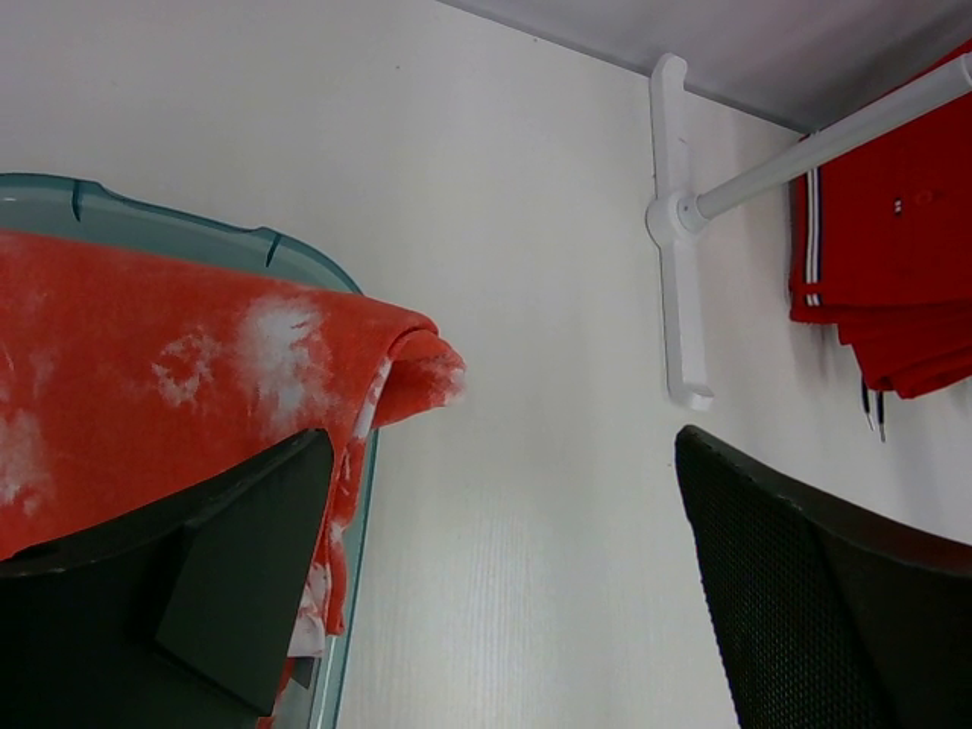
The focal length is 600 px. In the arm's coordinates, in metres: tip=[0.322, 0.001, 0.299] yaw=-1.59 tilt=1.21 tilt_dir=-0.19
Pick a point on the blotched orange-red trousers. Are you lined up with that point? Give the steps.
Blotched orange-red trousers: pixel (167, 386)
Where the gripper would land, going straight down: (355, 500)
Error right in the image ≈ -0.094 m
Error up in the image ≈ 0.043 m
Image right, in the arm's axes = (cos(yaw), sin(yaw)) = (cos(-1.59), sin(-1.59)) = (-0.019, -1.000)
Image up, in the arm's axes = (-sin(yaw), cos(yaw)) = (1.000, -0.019)
Move = error right · image right + error up · image up = -0.094 · (-0.019, -1.000) + 0.043 · (1.000, -0.019) = (0.045, 0.093) m
New position = tip + move = (0.322, 0.001) + (0.045, 0.093) = (0.367, 0.094) m
Length of the move = √(0.045² + 0.093²) = 0.103 m
Lined up (within 0.02 m)? 0.103 ≥ 0.02, so no
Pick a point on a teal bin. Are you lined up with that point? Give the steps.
Teal bin: pixel (183, 227)
Where the gripper would land, going straight down: (355, 500)
Error right in the image ≈ -0.105 m
Error up in the image ≈ 0.143 m
Image right, in the arm's axes = (cos(yaw), sin(yaw)) = (cos(-1.59), sin(-1.59)) = (-0.019, -1.000)
Image up, in the arm's axes = (-sin(yaw), cos(yaw)) = (1.000, -0.019)
Move = error right · image right + error up · image up = -0.105 · (-0.019, -1.000) + 0.143 · (1.000, -0.019) = (0.145, 0.102) m
New position = tip + move = (0.322, 0.001) + (0.145, 0.102) = (0.467, 0.103) m
Length of the move = √(0.145² + 0.102²) = 0.177 m
Lined up (within 0.02 m)? 0.177 ≥ 0.02, so no
